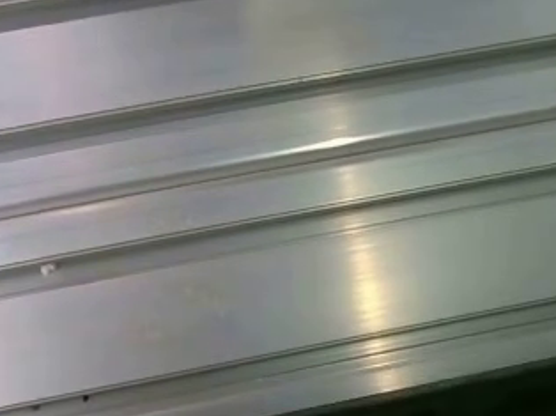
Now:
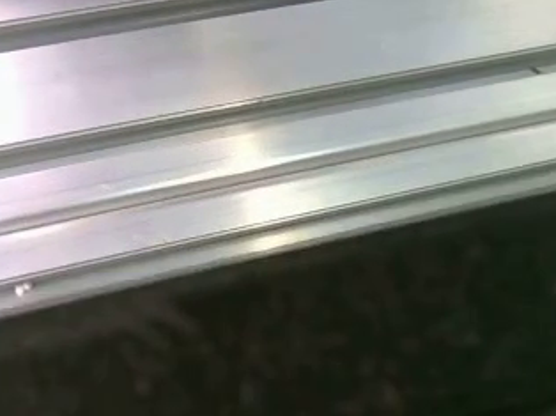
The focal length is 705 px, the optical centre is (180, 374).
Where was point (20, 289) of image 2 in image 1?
[45, 269]
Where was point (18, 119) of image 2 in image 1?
[50, 97]
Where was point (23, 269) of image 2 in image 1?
[47, 252]
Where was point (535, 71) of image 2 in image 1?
out of view
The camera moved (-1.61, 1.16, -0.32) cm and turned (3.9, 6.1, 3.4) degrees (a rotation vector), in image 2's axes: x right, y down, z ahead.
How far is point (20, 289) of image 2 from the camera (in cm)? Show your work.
Same point in image 1: (45, 269)
Lens distortion: small
Without the rotation = (45, 269) rotated by (-3.9, -6.1, -3.4) degrees = (-38, 326)
Parallax in x = -38 - 20 = -58 px
Pixels from centre = -38 - 180 = -218 px
Depth = (focal length * move right - pixels from centre * move ahead) / parallax = (705 * (-1.61) - (-218) * (-0.32)) / (-58) = (-1135.05 - 69.76) / (-58) = -1204.81 / (-58) = 20.8 cm
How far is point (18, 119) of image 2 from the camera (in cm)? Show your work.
Same point in image 1: (50, 97)
Lens distortion: small
Without the rotation = (50, 97) rotated by (-3.9, -6.1, -3.4) degrees = (-40, 155)
Parallax in x = -40 - 18 = -58 px
Pixels from centre = -40 - 180 = -220 px
Depth = (focal length * move right - pixels from centre * move ahead) / parallax = (705 * (-1.61) - (-220) * (-0.32)) / (-58) = (-1135.05 - 70.4) / (-58) = -1205.45 / (-58) = 20.8 cm
